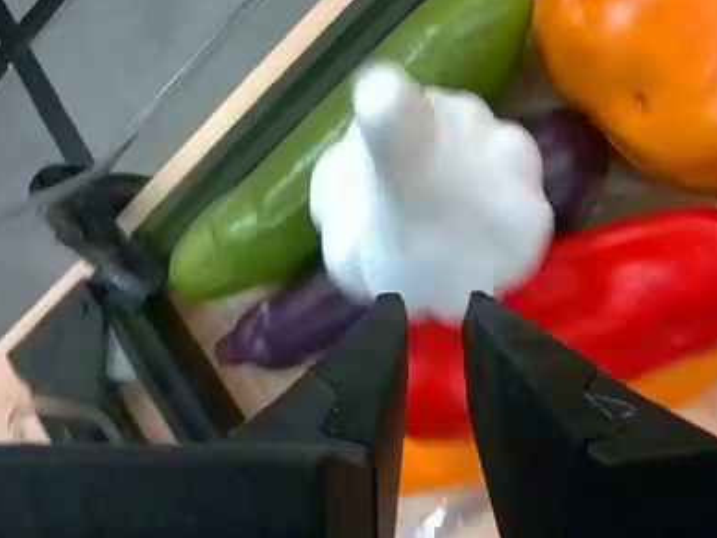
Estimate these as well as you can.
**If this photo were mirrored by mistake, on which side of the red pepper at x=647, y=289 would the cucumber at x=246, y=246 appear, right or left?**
right

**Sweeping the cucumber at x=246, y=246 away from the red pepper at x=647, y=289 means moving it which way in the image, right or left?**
left

